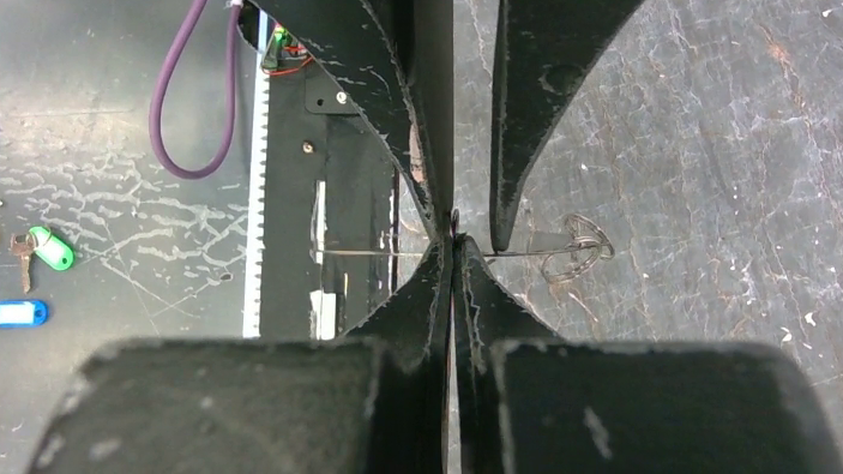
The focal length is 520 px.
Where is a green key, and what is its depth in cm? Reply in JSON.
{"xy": [53, 251], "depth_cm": 44.7}
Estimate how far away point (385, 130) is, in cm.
11.9
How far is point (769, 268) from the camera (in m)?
0.436
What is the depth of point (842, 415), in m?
0.424
